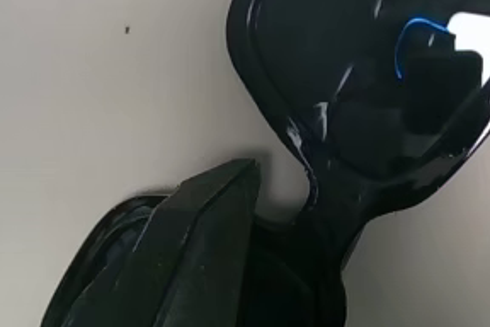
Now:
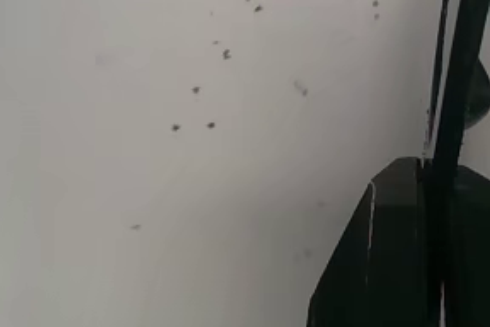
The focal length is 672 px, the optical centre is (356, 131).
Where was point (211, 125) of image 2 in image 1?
hidden
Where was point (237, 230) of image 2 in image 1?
[405, 296]
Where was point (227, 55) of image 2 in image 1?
hidden
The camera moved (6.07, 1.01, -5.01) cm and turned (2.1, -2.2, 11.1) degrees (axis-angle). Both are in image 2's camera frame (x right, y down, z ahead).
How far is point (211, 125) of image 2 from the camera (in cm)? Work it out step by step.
In image 1: hidden, so can't triangulate
Depth by eye ≈ 19.7 cm
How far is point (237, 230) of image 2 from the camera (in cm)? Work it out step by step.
In image 1: (405, 296)
Lens distortion: small
Corrected for the turn = (405, 296) rotated by (-2.1, 2.2, -11.1) degrees = (465, 308)
Disparity in x = 465 − 237 = 228 px
Pixels from centre = 465 − 356 = 109 px
Depth = (focal length × move right − pixels from centre × move ahead) ÷ disparity = (672 × 6.07 − 109 × (-5.01)) ÷ 228 = (4079.04 − (-546.09)) ÷ 228 = 4625.13 ÷ 228 = 20.3 cm
